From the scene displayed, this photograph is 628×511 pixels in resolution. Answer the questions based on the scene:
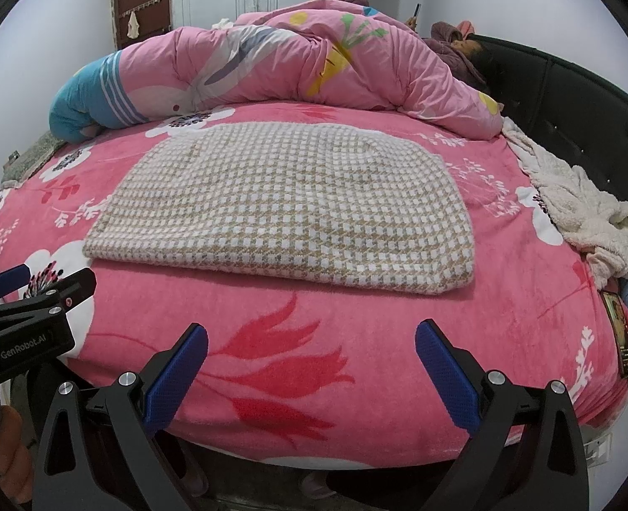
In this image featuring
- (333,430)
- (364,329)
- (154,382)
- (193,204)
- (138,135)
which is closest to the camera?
(154,382)

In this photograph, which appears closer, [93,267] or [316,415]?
[316,415]

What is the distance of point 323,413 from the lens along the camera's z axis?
16.8 centimetres

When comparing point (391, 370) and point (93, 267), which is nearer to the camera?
point (391, 370)

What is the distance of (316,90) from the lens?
1.942ft

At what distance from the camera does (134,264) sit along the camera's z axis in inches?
9.44

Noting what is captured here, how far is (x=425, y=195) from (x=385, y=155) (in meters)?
0.08

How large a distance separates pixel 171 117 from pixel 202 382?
2.500 feet

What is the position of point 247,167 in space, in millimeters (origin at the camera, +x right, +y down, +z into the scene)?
(-78, -102, 282)

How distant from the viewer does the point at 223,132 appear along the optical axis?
13.76 inches

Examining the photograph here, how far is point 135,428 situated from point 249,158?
299 mm

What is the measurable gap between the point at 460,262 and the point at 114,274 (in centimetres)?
36.8

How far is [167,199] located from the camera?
27.3 centimetres

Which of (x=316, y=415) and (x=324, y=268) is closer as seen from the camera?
(x=316, y=415)

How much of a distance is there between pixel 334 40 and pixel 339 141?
424mm

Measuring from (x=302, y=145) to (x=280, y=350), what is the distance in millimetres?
250

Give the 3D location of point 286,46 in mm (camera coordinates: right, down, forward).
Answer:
(-68, -542, 504)

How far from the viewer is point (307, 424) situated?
0.16 metres

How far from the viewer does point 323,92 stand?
592 mm

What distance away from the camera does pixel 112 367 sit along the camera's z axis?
17.6 centimetres

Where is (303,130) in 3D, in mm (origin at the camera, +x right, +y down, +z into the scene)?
(-14, -182, 344)

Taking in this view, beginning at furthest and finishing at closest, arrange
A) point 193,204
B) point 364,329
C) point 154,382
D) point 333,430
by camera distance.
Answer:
point 193,204 → point 364,329 → point 333,430 → point 154,382

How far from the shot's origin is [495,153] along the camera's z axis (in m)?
0.51
